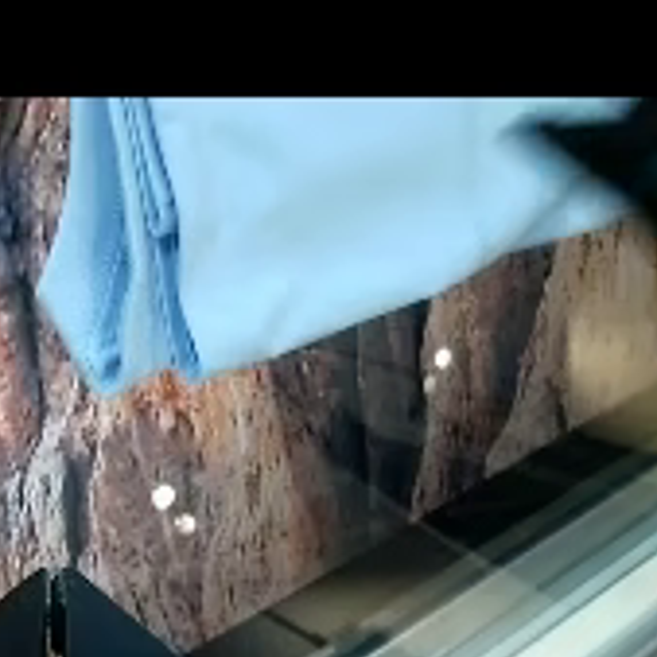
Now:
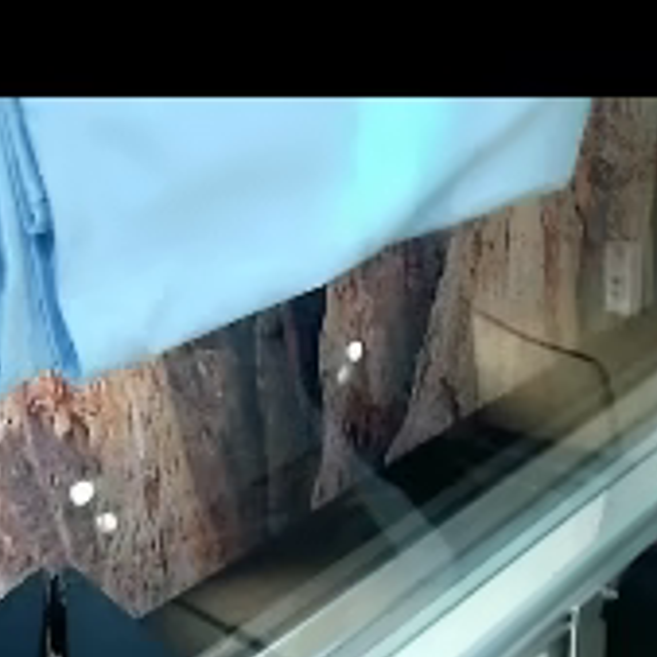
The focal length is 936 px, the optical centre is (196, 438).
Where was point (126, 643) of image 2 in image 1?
on the gripper
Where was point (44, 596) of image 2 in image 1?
on the gripper
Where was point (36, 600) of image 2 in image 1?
on the gripper
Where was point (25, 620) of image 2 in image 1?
on the gripper
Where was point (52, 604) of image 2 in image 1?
on the gripper
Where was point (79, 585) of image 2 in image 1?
on the gripper
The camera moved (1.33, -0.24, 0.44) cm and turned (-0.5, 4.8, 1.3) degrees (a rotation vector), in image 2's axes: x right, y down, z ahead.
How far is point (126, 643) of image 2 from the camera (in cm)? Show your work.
In image 1: it moves with the camera, so can't triangulate
Depth ~ 12.8 cm
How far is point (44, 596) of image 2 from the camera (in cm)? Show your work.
In image 1: it moves with the camera, so can't triangulate
Depth ~ 14.7 cm
